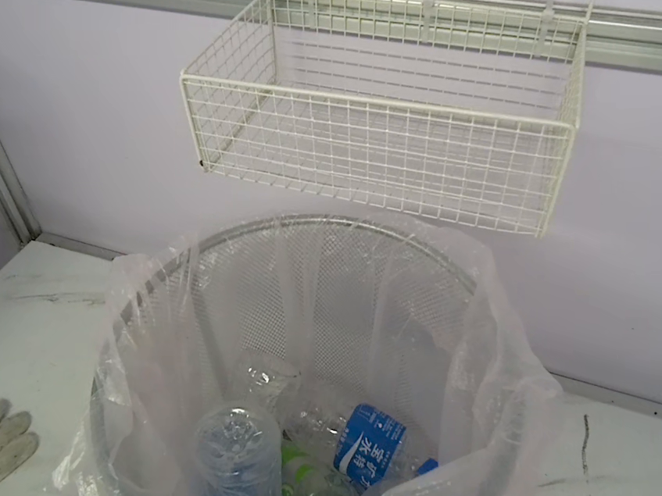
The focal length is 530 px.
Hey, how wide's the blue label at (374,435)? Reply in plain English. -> A gripper closing on the blue label at (374,435) needs an opening of about 47 millimetres.
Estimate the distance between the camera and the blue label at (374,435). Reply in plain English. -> In this image, the depth of the blue label at (374,435) is roughly 458 millimetres.
